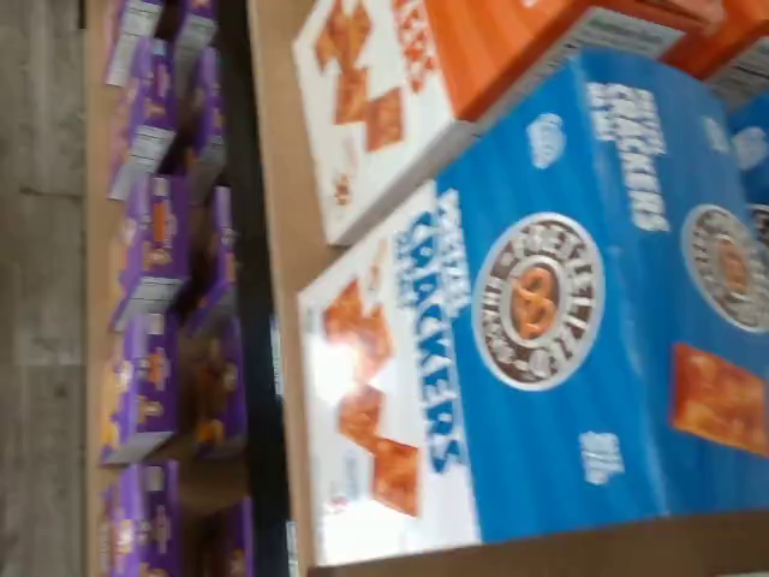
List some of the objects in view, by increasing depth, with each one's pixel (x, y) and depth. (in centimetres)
1. blue pretzel cracker box: [562, 328]; 22.1 cm
2. orange cracker box: [732, 55]; 31.9 cm
3. orange cracker box: [393, 90]; 35.6 cm
4. purple snack box: [147, 516]; 74.8 cm
5. purple snack box: [145, 379]; 79.7 cm
6. purple snack box: [239, 542]; 81.2 cm
7. purple snack box: [154, 236]; 85.9 cm
8. purple snack box: [221, 429]; 89.8 cm
9. purple snack box: [145, 124]; 90.9 cm
10. purple snack box: [216, 305]; 95.0 cm
11. purple snack box: [206, 153]; 99.7 cm
12. purple snack box: [126, 22]; 102.5 cm
13. purple snack box: [197, 29]; 105.1 cm

